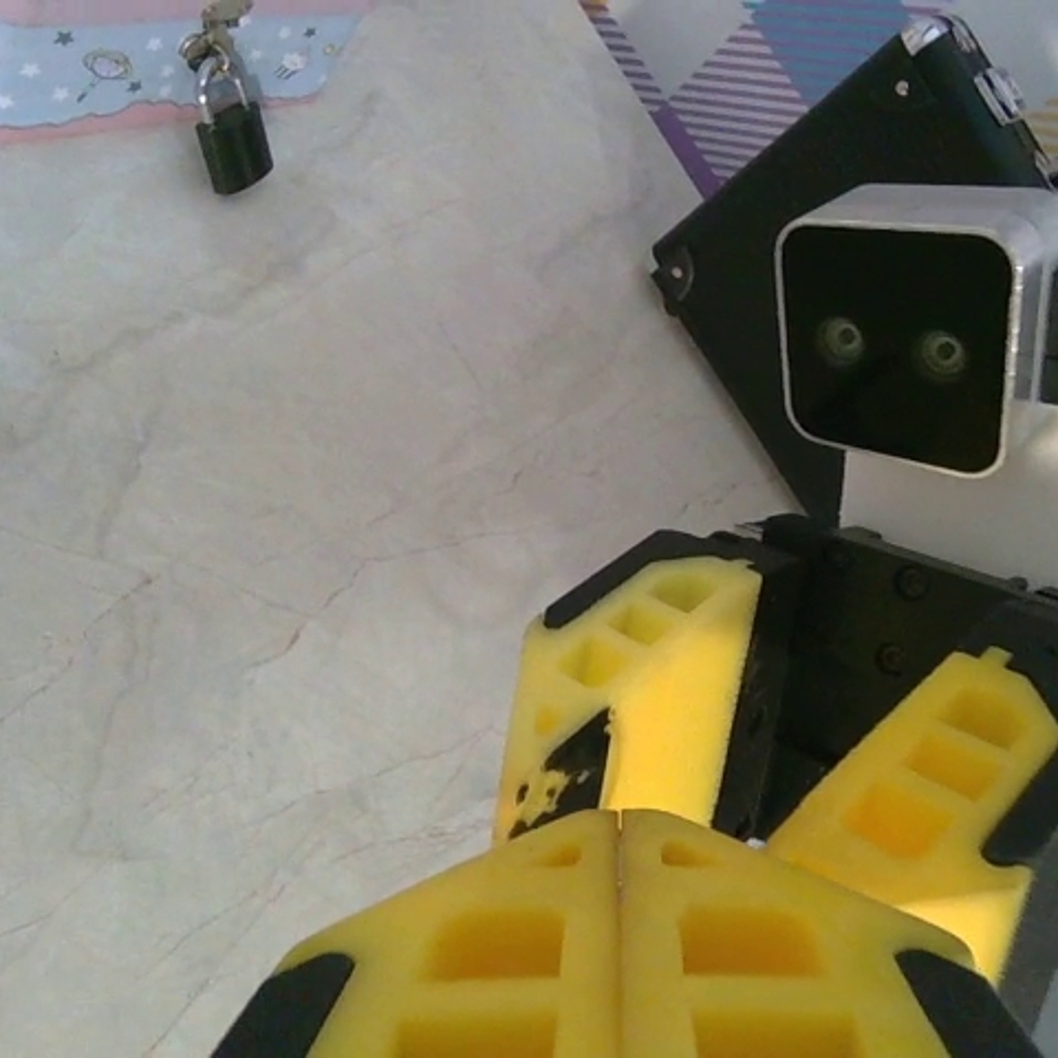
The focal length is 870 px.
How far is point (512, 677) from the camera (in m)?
0.377
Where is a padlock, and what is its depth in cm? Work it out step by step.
Location: (236, 153)
Opposite edges: (196, 129), (260, 113)
Apparent size = sqrt((260 - 196)^2 + (129 - 113)^2) = 66 px
Real size ≈ 2.9 cm
Distance from the camera = focal length * real size / apparent size = 870 * 2.9 / 66 = 38.2 cm
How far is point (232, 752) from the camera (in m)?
0.293
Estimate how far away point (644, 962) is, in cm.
6.2
